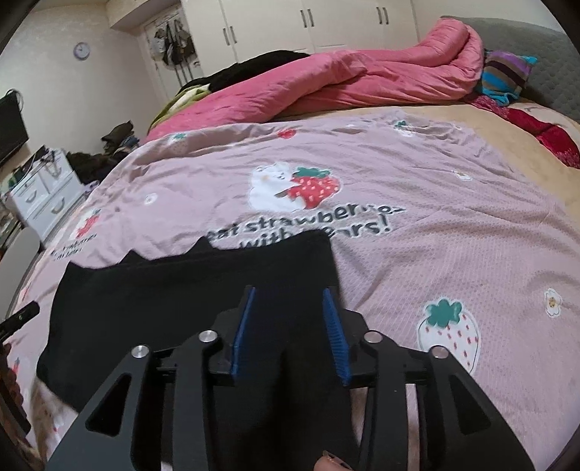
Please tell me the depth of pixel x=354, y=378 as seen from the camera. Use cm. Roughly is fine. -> 6cm
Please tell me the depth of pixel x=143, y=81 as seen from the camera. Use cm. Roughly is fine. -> 206cm
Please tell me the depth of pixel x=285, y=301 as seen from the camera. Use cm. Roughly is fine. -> 18cm
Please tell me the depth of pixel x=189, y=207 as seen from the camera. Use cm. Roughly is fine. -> 36cm
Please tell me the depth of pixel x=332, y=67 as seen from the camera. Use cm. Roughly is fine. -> 60cm
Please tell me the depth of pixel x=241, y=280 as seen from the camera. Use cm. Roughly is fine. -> 22cm
